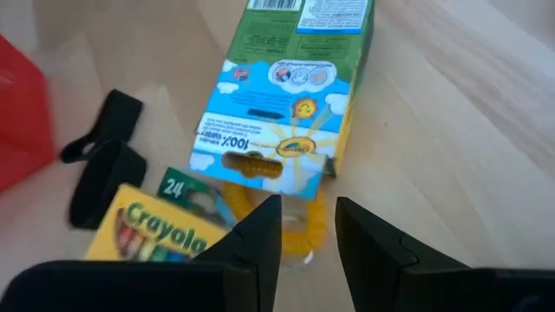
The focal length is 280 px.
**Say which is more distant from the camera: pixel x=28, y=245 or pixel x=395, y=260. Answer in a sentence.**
For pixel x=28, y=245 versus pixel x=395, y=260, the deeper object is pixel x=28, y=245.

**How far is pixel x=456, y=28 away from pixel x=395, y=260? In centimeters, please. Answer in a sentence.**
Between pixel x=456, y=28 and pixel x=395, y=260, the distance is 14.3 centimeters.

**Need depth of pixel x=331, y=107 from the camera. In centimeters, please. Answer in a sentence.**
The z-distance from the camera to pixel x=331, y=107 is 12.2 centimeters.

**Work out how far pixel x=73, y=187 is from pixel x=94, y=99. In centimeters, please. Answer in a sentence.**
The distance separating pixel x=73, y=187 and pixel x=94, y=99 is roughly 6.6 centimeters.

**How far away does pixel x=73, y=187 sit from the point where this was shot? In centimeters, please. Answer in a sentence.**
The camera is separated from pixel x=73, y=187 by 17.8 centimeters.

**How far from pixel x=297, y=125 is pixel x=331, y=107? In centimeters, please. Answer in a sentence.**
Pixel x=297, y=125 lies at a distance from pixel x=331, y=107 of about 1.7 centimeters.

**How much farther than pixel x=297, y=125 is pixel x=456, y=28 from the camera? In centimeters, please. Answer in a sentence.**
Subtracting the depth of pixel x=297, y=125 from that of pixel x=456, y=28 gives 2.4 centimeters.

